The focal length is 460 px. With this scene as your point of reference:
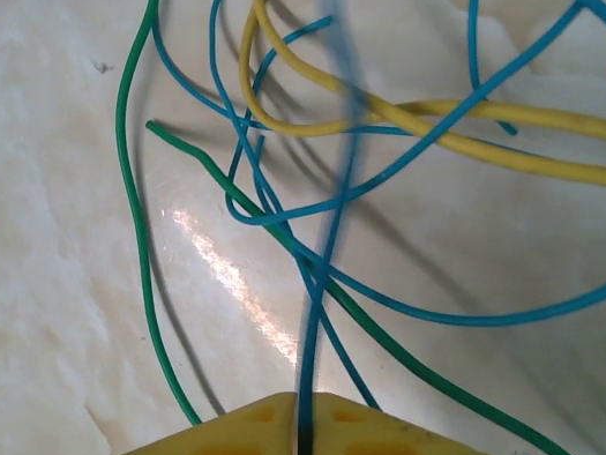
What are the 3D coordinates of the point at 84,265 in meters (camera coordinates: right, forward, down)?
(-0.078, 0.161, 0.013)

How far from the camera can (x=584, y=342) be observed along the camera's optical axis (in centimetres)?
11.5

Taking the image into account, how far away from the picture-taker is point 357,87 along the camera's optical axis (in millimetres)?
120

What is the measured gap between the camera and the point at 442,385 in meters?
0.12

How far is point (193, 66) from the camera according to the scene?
14.4 centimetres

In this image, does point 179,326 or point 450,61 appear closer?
point 450,61

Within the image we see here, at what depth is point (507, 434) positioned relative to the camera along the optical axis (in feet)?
0.40

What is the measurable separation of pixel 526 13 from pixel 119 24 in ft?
0.40

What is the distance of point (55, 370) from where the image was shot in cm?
16.7

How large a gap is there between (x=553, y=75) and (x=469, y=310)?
6.4 cm

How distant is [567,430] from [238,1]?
5.99 inches

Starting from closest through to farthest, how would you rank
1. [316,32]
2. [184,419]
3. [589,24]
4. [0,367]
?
[589,24] → [316,32] → [184,419] → [0,367]

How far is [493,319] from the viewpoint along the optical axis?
12.0 centimetres

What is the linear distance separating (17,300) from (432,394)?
0.503 feet

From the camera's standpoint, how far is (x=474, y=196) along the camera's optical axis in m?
0.12

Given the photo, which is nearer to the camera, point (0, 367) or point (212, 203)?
point (212, 203)

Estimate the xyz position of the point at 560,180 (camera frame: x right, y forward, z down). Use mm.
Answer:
(65, 115, -12)

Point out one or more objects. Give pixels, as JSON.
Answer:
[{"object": "blue strand", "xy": [321, 273]}]
